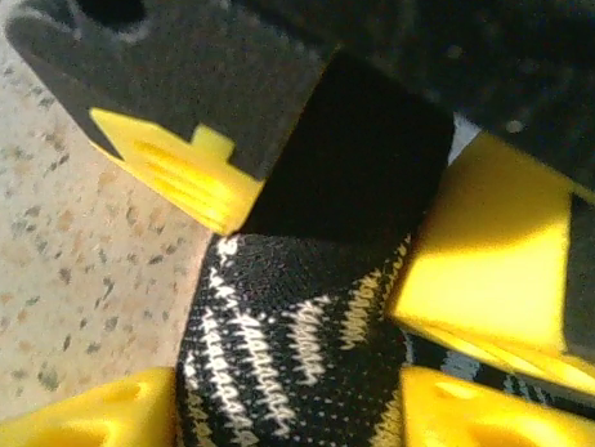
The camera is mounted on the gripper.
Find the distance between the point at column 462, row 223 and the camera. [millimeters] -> 81 mm
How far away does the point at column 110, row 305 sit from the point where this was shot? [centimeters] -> 10.5 cm
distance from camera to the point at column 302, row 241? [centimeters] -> 8.2 cm
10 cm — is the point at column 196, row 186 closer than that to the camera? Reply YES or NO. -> YES
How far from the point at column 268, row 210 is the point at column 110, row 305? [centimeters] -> 4.6 cm
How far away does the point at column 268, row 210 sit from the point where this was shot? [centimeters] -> 8.2 cm
